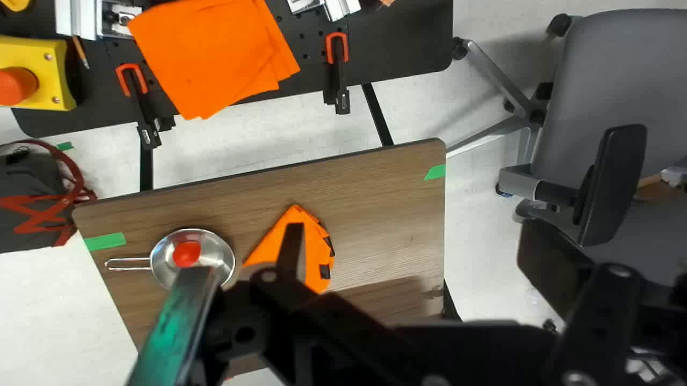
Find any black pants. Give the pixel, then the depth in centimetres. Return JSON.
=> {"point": null, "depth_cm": null}
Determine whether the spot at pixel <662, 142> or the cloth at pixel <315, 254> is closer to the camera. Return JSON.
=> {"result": "cloth at pixel <315, 254>"}
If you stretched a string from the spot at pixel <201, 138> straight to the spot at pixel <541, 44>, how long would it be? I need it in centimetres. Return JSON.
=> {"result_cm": 120.5}
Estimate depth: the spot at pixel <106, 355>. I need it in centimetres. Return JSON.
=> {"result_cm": 157.0}
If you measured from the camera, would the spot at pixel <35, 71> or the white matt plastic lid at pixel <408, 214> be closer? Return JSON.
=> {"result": null}
